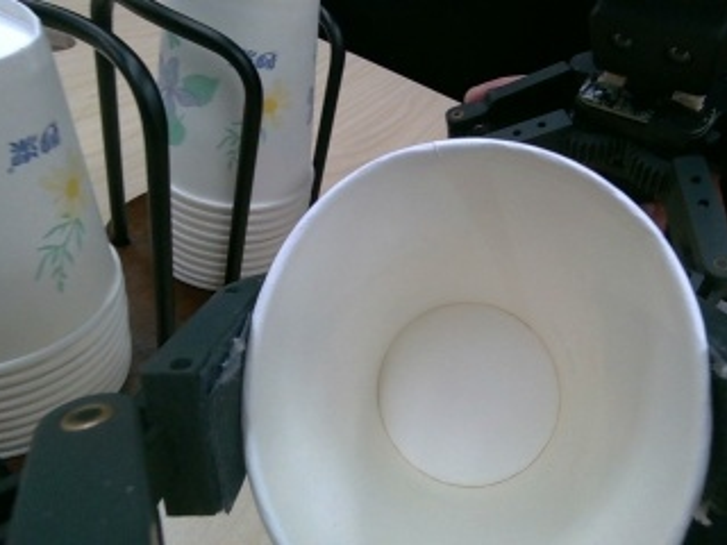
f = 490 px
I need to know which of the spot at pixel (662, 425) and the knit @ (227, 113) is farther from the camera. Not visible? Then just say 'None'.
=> None
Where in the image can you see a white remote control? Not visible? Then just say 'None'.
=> None
